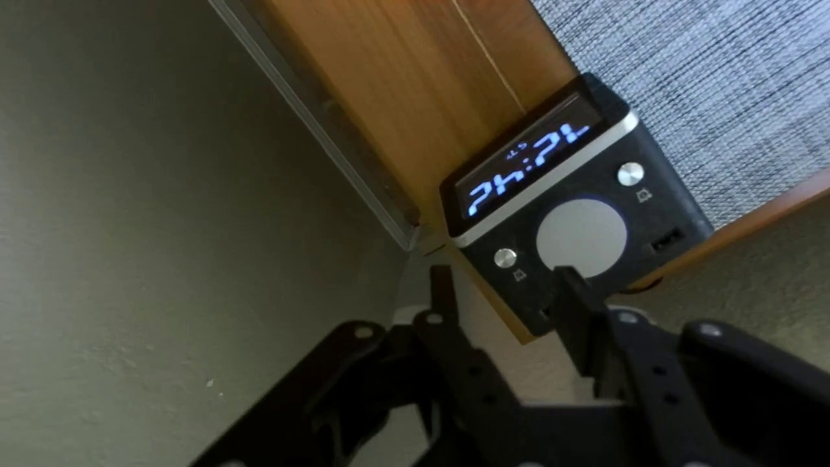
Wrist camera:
**Question:** The clock: how wide in cm? Return JSON.
**Answer:** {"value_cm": 9.7}

